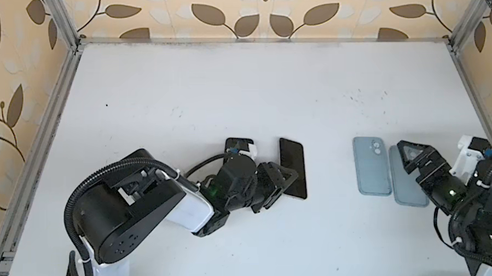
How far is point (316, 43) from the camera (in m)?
1.227
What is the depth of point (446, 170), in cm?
73.6
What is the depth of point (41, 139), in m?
1.072
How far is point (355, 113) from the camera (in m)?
1.068
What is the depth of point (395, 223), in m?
0.895
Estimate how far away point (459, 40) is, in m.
1.220
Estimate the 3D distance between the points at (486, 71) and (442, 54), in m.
0.129
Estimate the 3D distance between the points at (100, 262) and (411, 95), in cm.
90.0
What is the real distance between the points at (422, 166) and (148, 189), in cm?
49.1
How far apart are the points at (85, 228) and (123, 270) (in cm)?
13.2
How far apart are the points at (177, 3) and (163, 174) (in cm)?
69.9
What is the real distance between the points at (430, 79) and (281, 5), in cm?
47.7
